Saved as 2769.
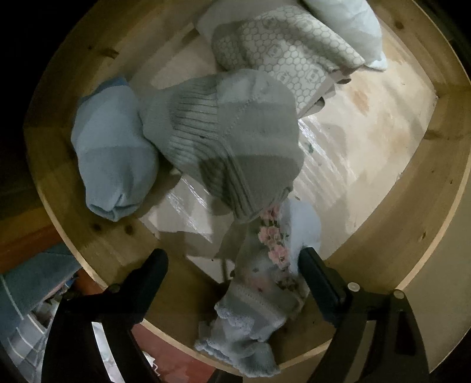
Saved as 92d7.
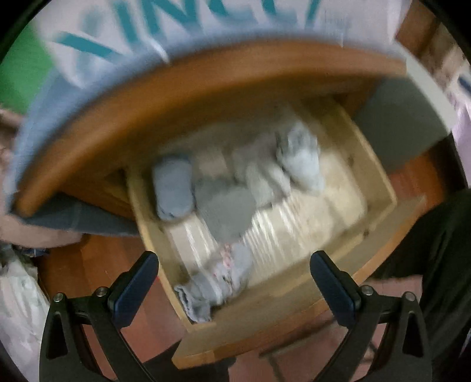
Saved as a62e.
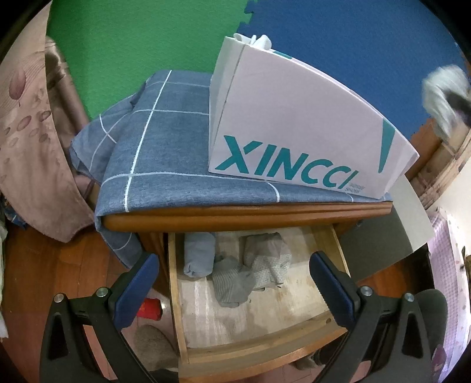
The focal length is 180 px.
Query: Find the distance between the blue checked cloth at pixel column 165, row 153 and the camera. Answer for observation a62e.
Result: Roughly 0.162 metres.
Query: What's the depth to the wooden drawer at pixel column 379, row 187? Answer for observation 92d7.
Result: Approximately 0.229 metres.
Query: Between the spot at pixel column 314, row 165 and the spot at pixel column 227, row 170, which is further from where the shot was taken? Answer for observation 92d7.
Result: The spot at pixel column 227, row 170 is more distant.
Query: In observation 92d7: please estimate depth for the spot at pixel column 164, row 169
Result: 0.248 metres.
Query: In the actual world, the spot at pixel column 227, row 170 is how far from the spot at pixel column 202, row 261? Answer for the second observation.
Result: Close to 0.148 metres.
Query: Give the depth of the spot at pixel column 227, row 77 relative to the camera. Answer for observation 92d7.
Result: It's 0.076 metres away.
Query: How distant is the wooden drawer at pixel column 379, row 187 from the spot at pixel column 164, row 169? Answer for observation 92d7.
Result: approx 0.344 metres
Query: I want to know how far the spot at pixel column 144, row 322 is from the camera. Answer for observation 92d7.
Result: I'd say 0.461 metres.
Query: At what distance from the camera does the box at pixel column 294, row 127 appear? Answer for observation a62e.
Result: Its depth is about 0.129 metres.
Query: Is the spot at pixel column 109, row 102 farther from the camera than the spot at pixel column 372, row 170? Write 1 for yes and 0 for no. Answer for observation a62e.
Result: 1
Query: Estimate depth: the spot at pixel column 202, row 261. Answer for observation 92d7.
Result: Looks like 0.253 metres.
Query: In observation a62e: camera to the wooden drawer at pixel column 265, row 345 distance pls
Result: About 0.211 metres from the camera.
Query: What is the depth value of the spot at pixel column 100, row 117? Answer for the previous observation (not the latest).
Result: The camera is 0.062 metres from the spot at pixel column 100, row 117.
